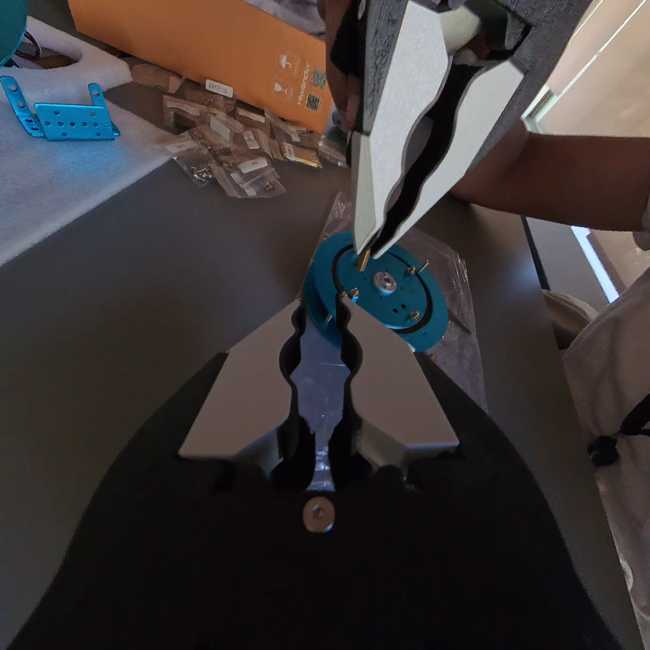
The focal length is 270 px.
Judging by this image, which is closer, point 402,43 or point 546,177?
point 402,43

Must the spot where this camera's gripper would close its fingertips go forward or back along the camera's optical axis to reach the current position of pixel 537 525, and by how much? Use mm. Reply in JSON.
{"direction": "back", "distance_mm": 101}

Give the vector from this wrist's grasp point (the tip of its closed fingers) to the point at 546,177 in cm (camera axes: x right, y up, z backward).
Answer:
(27.2, 16.7, -18.3)

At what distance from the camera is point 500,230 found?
0.422 meters

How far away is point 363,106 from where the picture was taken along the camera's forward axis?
0.112 metres

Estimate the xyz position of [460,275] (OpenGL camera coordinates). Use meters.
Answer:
(0.154, 0.057, -0.311)

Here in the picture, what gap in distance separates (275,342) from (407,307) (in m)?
0.143

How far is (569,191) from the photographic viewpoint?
0.328 m

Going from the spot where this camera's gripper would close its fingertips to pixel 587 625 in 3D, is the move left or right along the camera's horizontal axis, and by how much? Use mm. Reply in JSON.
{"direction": "right", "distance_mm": 39}

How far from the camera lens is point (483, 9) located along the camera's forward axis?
0.349 feet

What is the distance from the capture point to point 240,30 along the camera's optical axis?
291 mm

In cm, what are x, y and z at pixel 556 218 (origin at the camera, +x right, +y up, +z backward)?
(30.2, 13.9, -35.6)

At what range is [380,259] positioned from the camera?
0.765 feet

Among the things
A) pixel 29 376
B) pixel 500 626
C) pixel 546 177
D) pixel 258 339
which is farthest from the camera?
pixel 546 177

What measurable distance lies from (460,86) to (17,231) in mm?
247

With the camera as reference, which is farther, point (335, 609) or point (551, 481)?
point (551, 481)

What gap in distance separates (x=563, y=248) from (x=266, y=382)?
2728 millimetres

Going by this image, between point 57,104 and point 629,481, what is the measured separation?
1.992 ft

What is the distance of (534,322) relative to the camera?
0.316 meters

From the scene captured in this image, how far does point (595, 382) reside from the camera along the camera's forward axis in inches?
12.74

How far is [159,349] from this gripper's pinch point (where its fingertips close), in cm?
10.0

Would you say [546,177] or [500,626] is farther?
[546,177]

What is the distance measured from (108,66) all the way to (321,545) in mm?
392

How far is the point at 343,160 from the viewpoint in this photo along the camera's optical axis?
35.4cm

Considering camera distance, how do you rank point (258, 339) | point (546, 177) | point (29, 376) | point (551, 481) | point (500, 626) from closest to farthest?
point (500, 626)
point (258, 339)
point (29, 376)
point (551, 481)
point (546, 177)

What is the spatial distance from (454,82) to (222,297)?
17.1 centimetres

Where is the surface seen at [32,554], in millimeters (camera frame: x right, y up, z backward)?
(-110, -86, -103)
